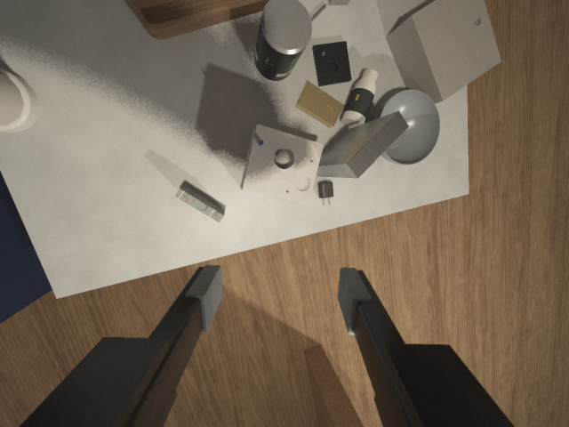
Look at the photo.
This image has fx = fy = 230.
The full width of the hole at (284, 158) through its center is 0.04m.
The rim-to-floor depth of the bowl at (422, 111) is 0.05m.
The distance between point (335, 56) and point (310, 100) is 0.10m.
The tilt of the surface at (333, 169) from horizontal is 90°.
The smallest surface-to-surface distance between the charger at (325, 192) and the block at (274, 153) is 0.03m.
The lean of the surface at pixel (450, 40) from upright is 90°.
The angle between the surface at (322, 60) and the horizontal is 1°.
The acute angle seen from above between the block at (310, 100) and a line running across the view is 27°.
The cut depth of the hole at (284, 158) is 0.03m.
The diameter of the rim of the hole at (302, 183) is 0.03m.
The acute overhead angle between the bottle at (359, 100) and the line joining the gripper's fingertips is 70°.
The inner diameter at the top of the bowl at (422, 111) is 0.14m.
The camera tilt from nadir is 16°.
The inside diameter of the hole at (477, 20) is 0.02m.
